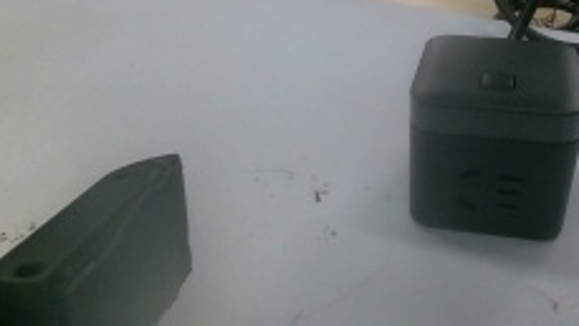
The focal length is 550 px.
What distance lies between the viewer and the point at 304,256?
0.207 metres

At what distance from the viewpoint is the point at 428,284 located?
187 millimetres

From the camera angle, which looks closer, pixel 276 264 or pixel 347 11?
pixel 276 264

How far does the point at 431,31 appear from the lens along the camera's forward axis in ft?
1.188

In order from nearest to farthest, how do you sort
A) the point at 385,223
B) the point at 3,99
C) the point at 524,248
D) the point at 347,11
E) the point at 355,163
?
the point at 524,248 → the point at 385,223 → the point at 355,163 → the point at 3,99 → the point at 347,11

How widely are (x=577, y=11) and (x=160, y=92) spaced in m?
0.285

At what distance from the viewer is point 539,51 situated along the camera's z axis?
198 millimetres

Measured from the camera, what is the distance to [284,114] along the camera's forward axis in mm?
292

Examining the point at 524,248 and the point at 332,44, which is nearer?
the point at 524,248

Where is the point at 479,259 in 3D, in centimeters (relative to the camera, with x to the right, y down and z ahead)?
(6.9, 3.5, 19.3)

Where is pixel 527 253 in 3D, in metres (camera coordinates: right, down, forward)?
(0.087, 0.033, 0.191)

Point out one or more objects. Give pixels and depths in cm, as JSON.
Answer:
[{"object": "cube", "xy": [496, 135], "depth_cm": 17.6}]

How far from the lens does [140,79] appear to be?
1.136ft

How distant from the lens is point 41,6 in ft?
1.565

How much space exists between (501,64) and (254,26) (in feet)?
0.773

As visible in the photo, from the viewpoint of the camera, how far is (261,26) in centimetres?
39.5

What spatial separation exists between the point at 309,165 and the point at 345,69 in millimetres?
97

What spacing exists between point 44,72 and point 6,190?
0.419 ft
